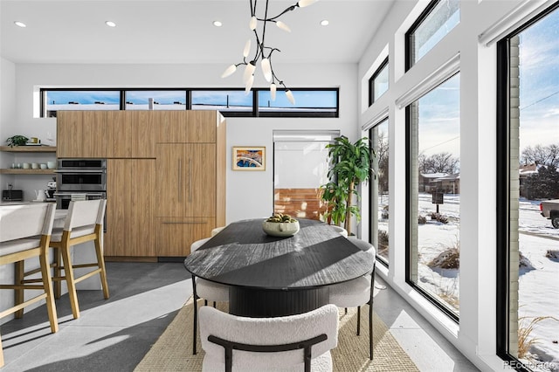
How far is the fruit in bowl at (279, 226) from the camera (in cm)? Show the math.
Opposite edges: (262, 224), (300, 226)
Real size ≈ 28.3 cm
Size in pixels = sqrt((300 - 262)^2 + (226 - 224)^2) = 38 px
Focal length ≈ 300 px
Distance from the camera = focal length * real size / size in pixels = 300 * 28.3 / 38 = 223.4 cm
